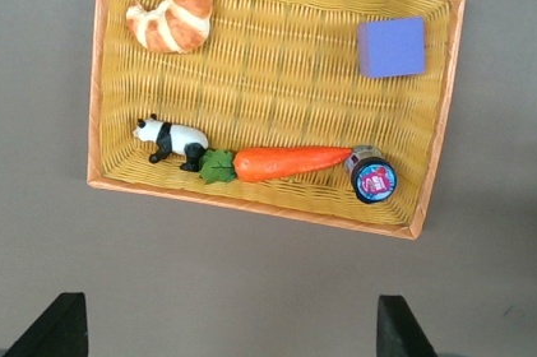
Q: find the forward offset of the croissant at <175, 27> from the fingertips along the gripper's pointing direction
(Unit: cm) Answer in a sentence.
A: The remaining forward travel before the fingers are even with the croissant at <175, 27> is 40.0 centimeters.
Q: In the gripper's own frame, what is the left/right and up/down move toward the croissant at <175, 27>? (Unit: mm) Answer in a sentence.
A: The alignment correction needed for the croissant at <175, 27> in the tool frame is 88 millimeters left and 151 millimeters up.
